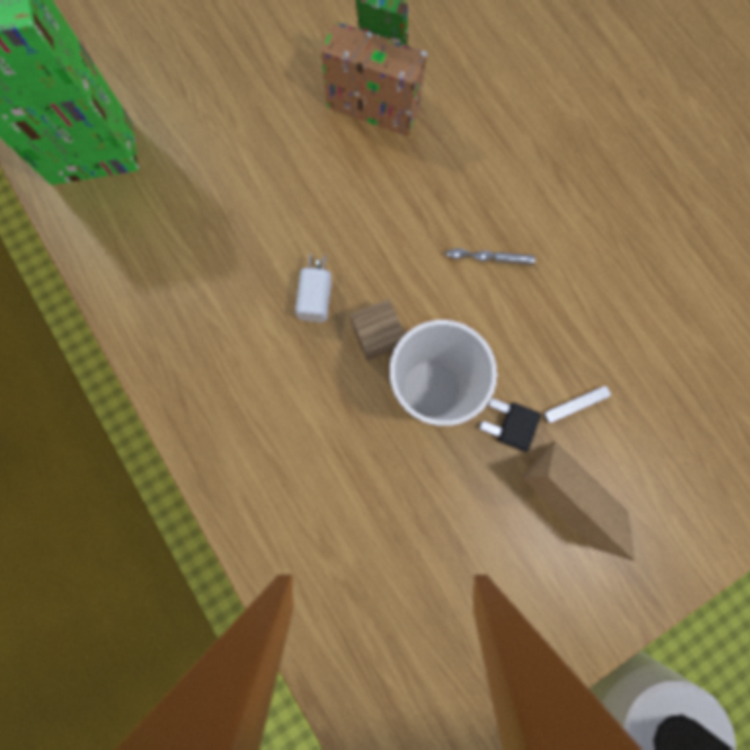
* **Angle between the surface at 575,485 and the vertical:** 32°
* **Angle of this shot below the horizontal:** 79°
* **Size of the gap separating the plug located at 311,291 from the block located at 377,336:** 2.2 cm
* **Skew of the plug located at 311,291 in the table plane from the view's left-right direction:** 84°
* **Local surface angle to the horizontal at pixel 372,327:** 0°
